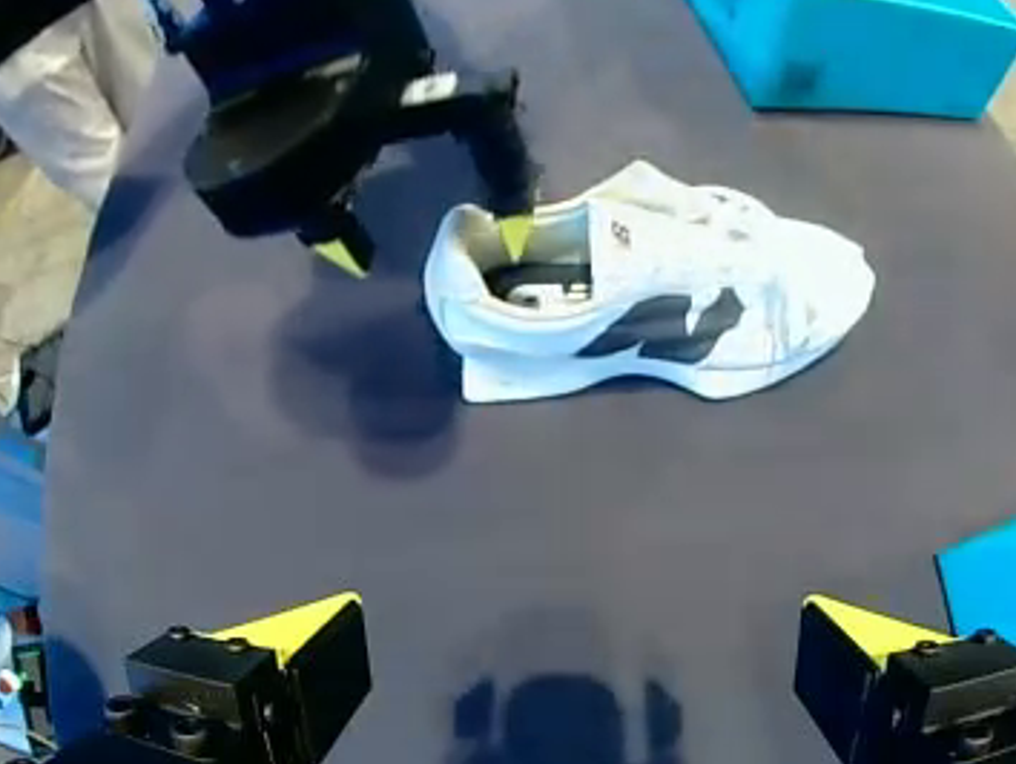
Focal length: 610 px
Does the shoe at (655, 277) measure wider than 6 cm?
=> Yes.
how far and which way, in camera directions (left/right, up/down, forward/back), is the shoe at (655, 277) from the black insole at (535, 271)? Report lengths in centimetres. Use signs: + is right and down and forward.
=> [6.7, 1.5, -6.1]
